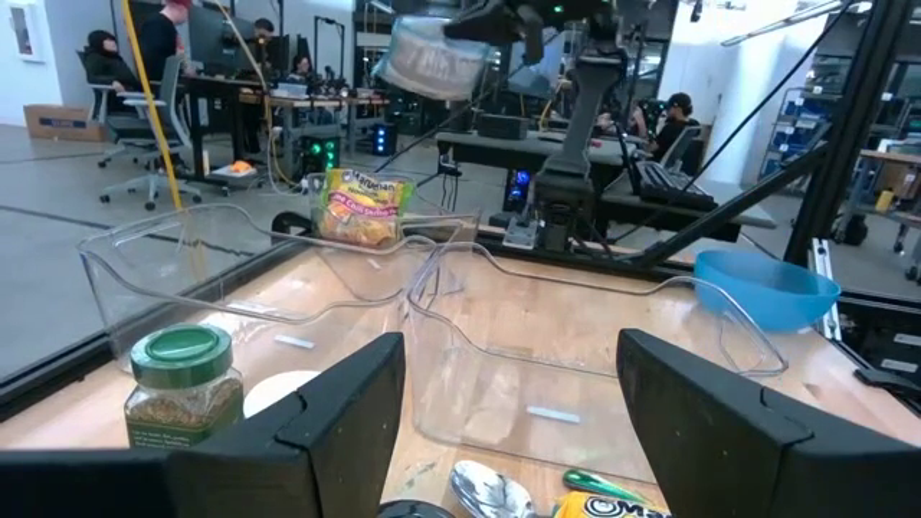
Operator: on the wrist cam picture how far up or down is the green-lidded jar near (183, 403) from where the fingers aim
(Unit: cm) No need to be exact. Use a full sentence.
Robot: In the gripper's own frame, the green-lidded jar near (183, 403)'s up/down displacement from the approach line is 9 cm down.
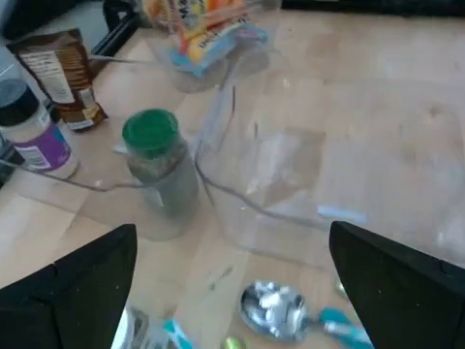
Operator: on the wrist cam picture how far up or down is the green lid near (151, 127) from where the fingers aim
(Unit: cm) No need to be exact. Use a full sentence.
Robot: In the gripper's own frame, the green lid near (151, 127)'s up/down displacement from the approach line is 1 cm up.
